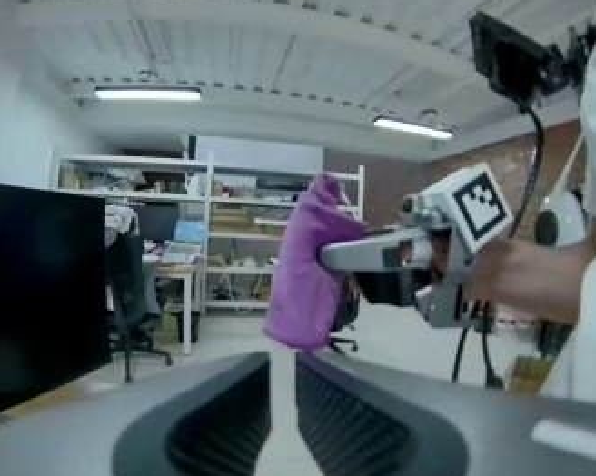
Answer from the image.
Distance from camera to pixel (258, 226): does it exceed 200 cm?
Yes.
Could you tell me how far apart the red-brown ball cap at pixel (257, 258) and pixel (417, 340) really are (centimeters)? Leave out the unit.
Not in this picture.
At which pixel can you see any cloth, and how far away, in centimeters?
(307, 269), 25 cm
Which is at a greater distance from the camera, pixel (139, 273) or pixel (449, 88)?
pixel (449, 88)
